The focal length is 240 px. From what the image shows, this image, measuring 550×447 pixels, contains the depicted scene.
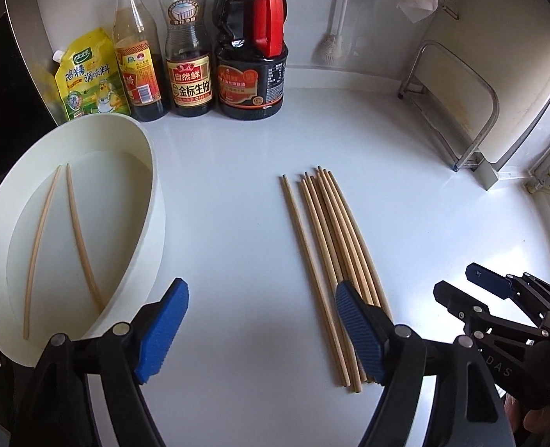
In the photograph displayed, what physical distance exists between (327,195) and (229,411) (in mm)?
242

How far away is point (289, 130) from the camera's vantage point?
1.060ft

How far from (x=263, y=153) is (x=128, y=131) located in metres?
0.169

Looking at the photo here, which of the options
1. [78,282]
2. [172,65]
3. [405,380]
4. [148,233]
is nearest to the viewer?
[405,380]

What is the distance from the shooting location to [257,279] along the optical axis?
221mm

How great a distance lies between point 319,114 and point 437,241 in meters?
0.259

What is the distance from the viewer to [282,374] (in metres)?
0.181

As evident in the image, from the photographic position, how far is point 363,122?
353mm

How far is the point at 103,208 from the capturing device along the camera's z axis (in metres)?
0.213

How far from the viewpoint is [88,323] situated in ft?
0.510

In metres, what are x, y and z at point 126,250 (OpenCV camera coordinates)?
(-0.141, 0.027, 0.195)

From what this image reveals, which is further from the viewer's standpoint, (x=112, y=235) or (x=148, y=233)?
(x=112, y=235)

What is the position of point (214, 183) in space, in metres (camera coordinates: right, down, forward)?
(-0.070, -0.047, 0.268)

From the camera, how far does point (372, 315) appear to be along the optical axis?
0.282 ft

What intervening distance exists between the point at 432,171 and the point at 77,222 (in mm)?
497

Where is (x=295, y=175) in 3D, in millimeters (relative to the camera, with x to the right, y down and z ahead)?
(25, -57, 283)

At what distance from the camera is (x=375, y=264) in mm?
238

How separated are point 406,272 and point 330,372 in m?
0.136

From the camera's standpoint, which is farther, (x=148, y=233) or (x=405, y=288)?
(x=405, y=288)

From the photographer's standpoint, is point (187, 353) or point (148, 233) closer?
point (148, 233)

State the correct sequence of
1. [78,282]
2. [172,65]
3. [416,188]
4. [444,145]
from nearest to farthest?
[78,282] < [172,65] < [416,188] < [444,145]

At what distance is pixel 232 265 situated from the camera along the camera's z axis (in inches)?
8.87

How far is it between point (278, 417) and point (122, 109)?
1.528 feet
